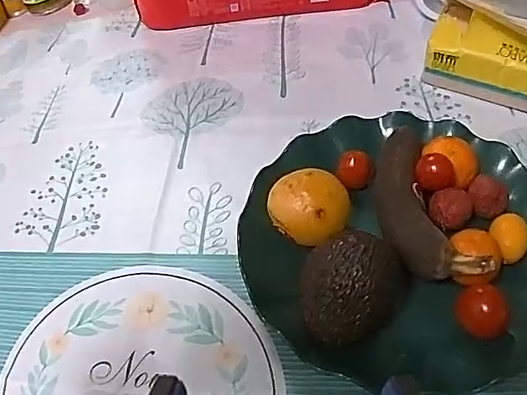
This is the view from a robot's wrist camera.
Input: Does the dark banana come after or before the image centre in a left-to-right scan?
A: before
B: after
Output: B
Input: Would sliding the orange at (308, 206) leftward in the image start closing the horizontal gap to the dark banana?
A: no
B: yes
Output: A
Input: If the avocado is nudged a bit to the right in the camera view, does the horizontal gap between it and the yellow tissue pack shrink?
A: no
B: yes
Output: B
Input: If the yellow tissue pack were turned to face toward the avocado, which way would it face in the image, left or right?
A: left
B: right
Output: A
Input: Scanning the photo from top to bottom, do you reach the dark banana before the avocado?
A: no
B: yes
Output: B
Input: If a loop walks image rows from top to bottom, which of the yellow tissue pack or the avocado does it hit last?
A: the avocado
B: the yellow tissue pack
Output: A
